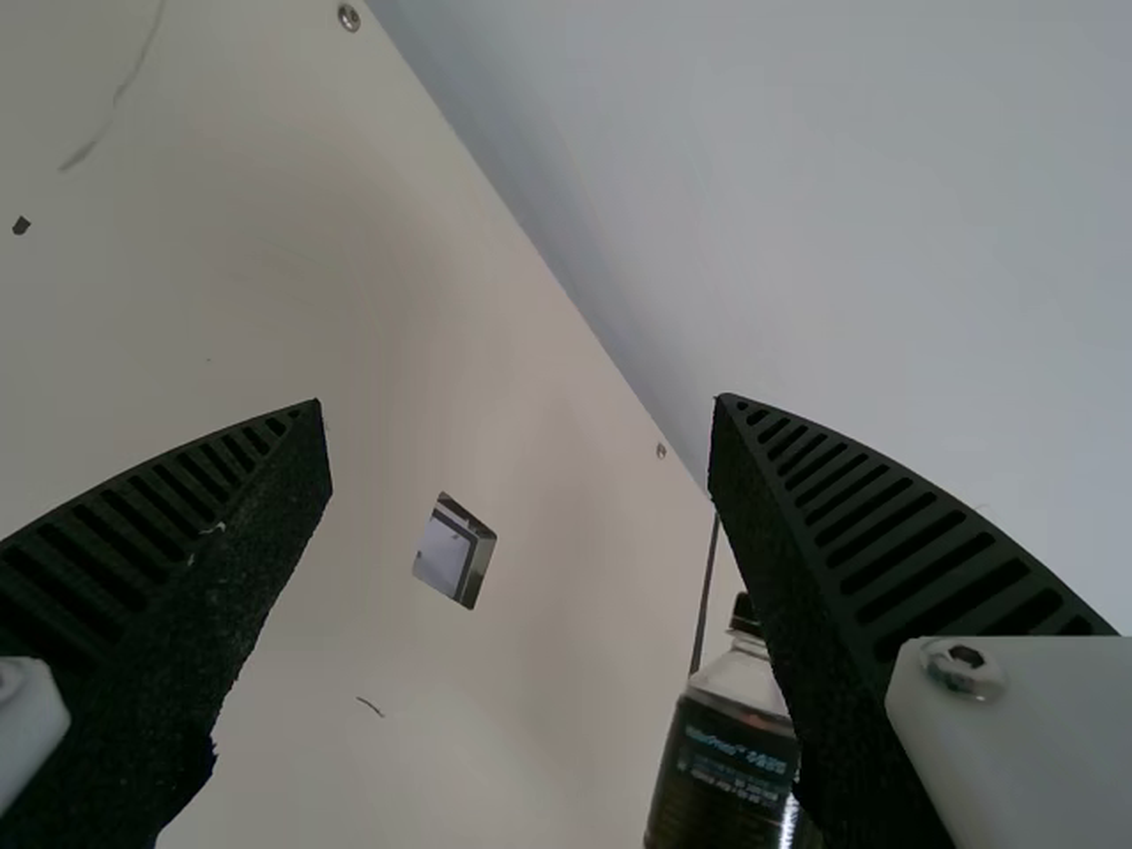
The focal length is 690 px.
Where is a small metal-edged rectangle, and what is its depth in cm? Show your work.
Location: (457, 552)
Edge pixels: (440, 591), (469, 511)
Size in the image = sqrt((469 - 440)^2 + (591 - 511)^2) = 85 px
Physical size ≈ 4.9 cm
Depth = focal length * physical size / size in the image = 690 * 4.9 / 85 = 39.8 cm
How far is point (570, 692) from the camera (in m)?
0.49
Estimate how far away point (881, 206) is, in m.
0.43
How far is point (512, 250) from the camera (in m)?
0.45
